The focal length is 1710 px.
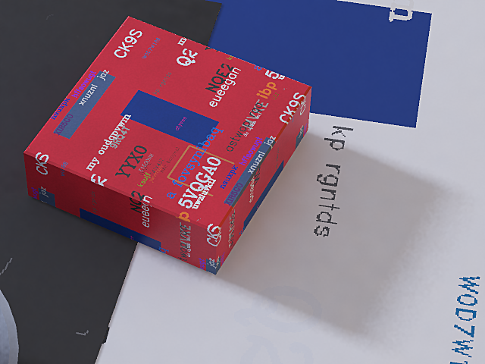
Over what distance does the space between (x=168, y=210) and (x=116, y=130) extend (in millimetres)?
44

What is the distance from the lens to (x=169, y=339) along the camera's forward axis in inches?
24.63

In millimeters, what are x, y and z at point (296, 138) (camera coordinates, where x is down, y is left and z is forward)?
(-17, -22, 678)

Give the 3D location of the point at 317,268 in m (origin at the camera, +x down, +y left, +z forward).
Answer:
(0.033, -0.029, 0.647)

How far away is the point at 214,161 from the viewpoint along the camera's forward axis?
643 millimetres

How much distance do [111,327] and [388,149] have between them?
13.8 centimetres

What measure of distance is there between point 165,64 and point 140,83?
0.046 feet

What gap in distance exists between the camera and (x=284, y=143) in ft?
2.177

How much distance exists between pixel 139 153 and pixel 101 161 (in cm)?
1.5

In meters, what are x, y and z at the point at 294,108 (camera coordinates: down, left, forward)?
(-0.029, -0.020, 0.661)

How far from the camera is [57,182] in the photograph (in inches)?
25.52

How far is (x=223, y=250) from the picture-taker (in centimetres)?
64.1

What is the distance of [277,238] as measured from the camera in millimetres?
656

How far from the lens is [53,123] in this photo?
0.653 metres

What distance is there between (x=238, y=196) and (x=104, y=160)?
5.3 centimetres

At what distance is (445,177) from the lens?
677mm

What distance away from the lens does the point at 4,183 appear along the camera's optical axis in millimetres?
669

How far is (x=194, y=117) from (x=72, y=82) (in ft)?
0.235
